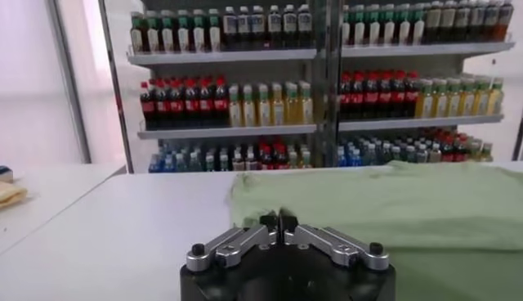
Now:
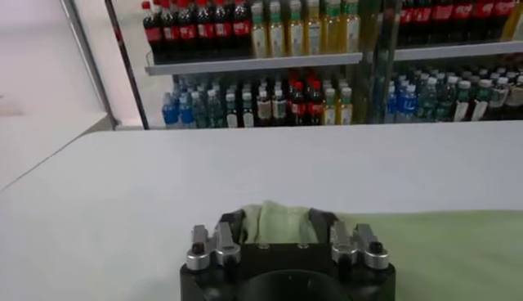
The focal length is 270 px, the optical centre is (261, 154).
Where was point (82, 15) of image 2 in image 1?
[80, 88]
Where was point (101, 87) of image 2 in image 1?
[85, 149]
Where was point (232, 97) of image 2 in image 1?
[211, 159]
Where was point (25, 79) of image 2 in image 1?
[12, 139]
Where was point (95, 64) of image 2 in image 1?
[83, 128]
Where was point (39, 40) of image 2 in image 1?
[35, 106]
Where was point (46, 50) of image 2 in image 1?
[39, 114]
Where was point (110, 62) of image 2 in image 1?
[98, 128]
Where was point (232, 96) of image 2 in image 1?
[211, 157]
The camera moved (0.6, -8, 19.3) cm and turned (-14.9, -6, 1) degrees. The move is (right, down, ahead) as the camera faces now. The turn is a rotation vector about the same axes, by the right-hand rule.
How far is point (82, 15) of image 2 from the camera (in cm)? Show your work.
Match in image 1: (80, 88)
Lens distortion: small
Corrected for the turn = (80, 88) rotated by (14.9, 6, -1) degrees = (101, 17)
Shift in x = 101 - 82 = 19 px
Pixels from centre = 101 - 261 = -160 px
Depth = (focal length * move right - pixels from centre * move ahead) / shift = (270 * 0.6 - (-160) * 19.3) / 19 = (162 - (-3088)) / 19 = 3250 / 19 = 171.1 cm
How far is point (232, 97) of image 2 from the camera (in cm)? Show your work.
Match in image 1: (211, 159)
Lens distortion: small
Corrected for the turn = (211, 159) rotated by (14.9, 6, -1) degrees = (238, 89)
Shift in y = 89 - 97 = -8 px, too small to triangulate
Depth ~ 89.7 cm
